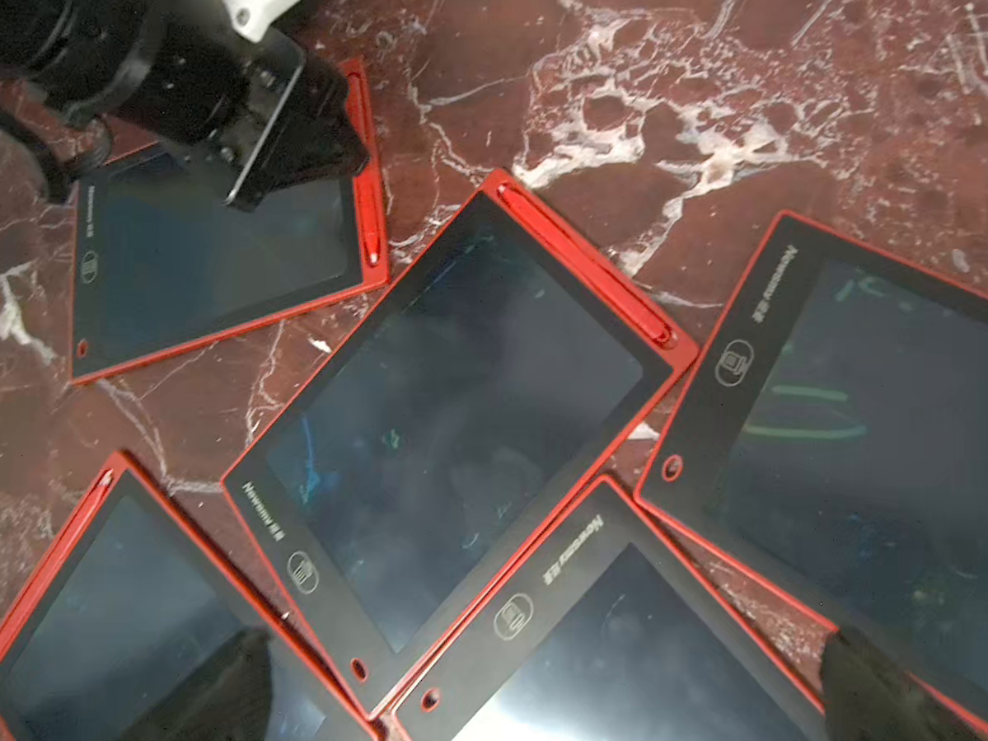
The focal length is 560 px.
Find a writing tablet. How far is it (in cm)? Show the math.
Position in the image: (514, 356)
Edge pixels: (292, 601), (602, 256)
Apparent size = √((602 − 292)² + (601 − 256)²) = 464 px
Real size ≈ 22.3 cm
Depth = focal length × real size / apparent size = 560 × 22.3 / 464 = 26.9 cm
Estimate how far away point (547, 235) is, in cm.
28.8
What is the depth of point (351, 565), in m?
0.276
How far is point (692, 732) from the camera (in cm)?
22.5
